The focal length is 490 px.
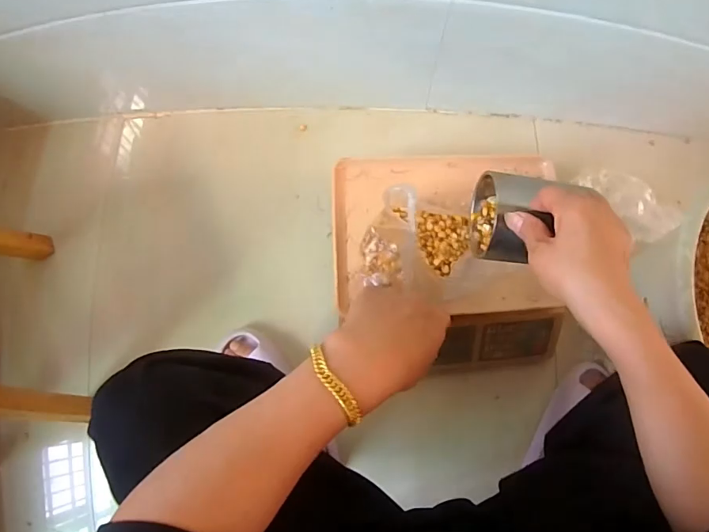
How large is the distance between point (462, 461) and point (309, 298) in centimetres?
35.4

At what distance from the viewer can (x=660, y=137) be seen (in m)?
0.85

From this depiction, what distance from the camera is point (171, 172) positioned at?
32.30 inches

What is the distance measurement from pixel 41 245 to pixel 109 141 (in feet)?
0.76

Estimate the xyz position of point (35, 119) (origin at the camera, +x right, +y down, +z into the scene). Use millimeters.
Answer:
(-661, -288, 812)

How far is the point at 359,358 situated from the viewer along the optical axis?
1.031 ft

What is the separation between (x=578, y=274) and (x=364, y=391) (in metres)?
0.17

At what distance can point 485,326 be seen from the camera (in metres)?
0.68

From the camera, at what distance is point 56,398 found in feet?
2.40

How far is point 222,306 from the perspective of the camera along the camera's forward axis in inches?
30.64

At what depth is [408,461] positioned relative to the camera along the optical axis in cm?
69.7

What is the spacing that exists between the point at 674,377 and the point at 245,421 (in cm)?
29.5

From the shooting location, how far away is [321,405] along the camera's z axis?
0.30 m

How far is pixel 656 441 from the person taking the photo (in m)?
0.29

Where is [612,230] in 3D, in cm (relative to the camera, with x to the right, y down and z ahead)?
(19.2, -2.6, 33.0)

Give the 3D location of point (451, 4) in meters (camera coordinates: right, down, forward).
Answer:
(0.120, -0.342, 0.566)
